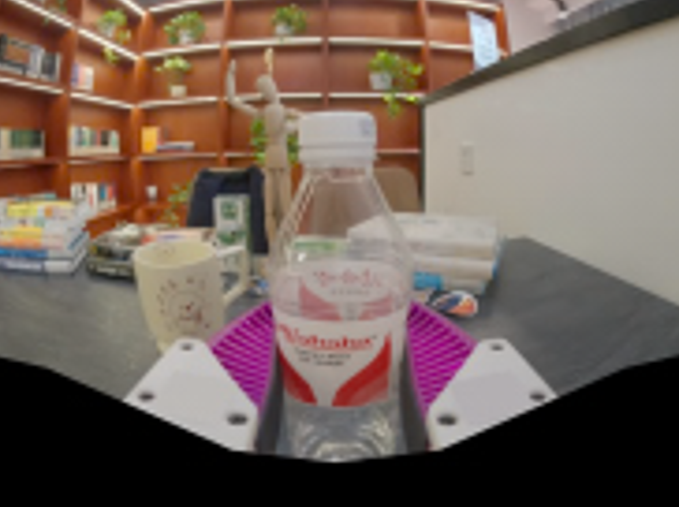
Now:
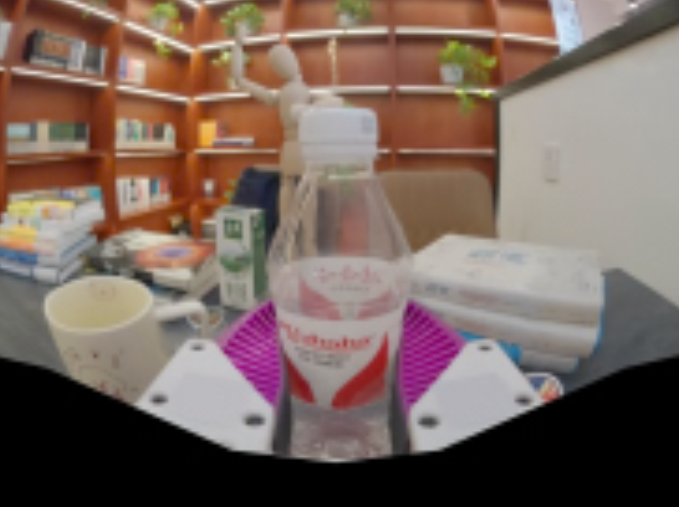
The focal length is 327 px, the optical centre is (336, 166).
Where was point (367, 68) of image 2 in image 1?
[301, 76]
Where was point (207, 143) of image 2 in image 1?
[149, 149]
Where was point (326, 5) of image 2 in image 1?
[264, 15]
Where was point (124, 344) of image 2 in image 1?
[208, 271]
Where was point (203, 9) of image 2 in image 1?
[147, 16]
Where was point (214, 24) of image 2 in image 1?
[158, 31]
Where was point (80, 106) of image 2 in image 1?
[35, 113]
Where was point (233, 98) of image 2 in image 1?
[174, 105]
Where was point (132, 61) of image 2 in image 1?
[83, 68]
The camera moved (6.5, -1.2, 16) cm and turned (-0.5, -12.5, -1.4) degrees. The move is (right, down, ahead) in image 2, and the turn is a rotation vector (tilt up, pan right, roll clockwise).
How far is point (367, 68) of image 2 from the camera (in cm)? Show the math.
In image 1: (301, 76)
Lens distortion: small
Corrected for the turn = (301, 76) rotated by (0.5, 12.5, 1.4) degrees = (375, 73)
Shift in x = 375 - 367 = 8 px, too small to triangulate
Depth ≈ 237.3 cm
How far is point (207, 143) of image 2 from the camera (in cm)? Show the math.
In image 1: (149, 149)
Lens distortion: too large to triangulate
Depth ≈ 247.8 cm
